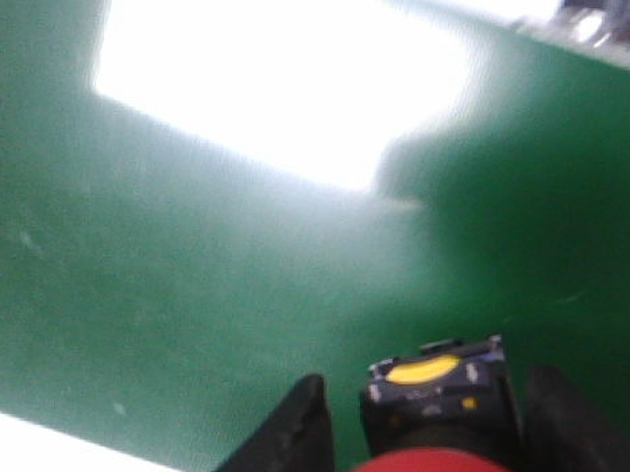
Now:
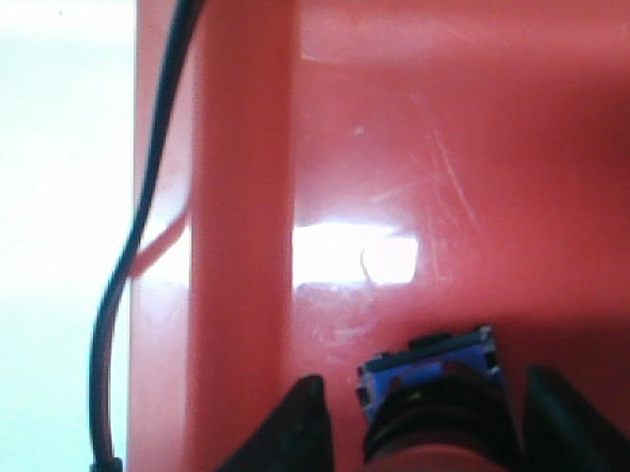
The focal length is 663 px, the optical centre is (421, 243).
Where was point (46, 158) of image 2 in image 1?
out of view
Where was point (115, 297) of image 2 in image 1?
out of view
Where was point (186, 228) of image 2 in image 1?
out of view
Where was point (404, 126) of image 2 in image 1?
out of view
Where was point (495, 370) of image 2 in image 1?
moved
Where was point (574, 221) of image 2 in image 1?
out of view
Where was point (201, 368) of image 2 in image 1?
out of view
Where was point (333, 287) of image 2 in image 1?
out of view
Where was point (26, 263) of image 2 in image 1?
out of view
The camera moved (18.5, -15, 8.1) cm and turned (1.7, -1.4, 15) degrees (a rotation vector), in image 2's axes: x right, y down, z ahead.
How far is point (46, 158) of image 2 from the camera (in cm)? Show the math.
Match in image 1: out of view, so can't triangulate
Depth ≈ 16.2 cm
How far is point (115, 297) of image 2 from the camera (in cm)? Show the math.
Match in image 1: out of view, so can't triangulate
Depth ≈ 16.0 cm
